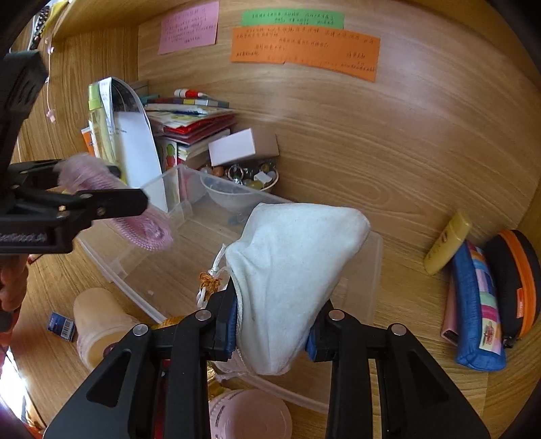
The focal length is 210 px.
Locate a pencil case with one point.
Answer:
(480, 304)

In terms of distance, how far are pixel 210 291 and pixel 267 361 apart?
69 mm

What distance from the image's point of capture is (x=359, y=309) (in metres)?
0.14

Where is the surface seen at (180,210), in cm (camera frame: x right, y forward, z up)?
(-12.1, 27.5, 2.0)

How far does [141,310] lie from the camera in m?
0.18

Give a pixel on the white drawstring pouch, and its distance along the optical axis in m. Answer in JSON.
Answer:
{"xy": [291, 270], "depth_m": 0.097}

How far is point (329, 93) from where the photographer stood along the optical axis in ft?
0.72

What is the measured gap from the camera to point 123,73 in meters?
0.28

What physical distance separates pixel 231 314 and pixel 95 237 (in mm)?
296

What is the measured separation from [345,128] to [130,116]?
11.58 inches

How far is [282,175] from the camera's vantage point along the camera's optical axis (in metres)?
0.32

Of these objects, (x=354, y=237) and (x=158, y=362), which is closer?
(x=158, y=362)

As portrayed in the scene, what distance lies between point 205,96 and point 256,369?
0.34 m

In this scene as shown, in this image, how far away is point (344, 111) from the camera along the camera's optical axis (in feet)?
0.74

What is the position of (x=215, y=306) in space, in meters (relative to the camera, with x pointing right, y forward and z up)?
(-0.023, 0.085, -0.036)

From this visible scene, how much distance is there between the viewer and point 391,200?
0.854ft

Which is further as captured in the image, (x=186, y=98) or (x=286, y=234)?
(x=186, y=98)

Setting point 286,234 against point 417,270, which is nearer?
point 286,234

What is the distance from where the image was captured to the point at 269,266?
0.341 feet
